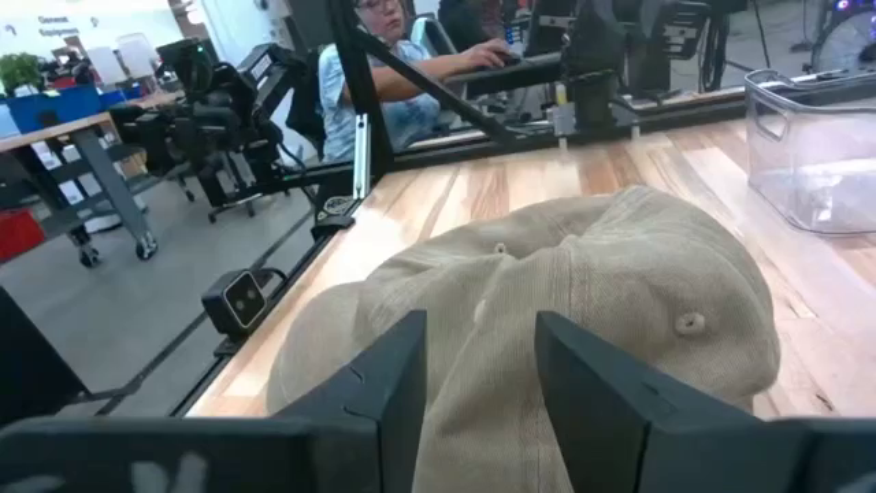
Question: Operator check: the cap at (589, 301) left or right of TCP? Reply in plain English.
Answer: To grasp the cap at (589, 301), the jaws have to slide right.

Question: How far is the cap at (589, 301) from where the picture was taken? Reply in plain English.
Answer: The estimated depth of the cap at (589, 301) from the camera is 5.7 inches.

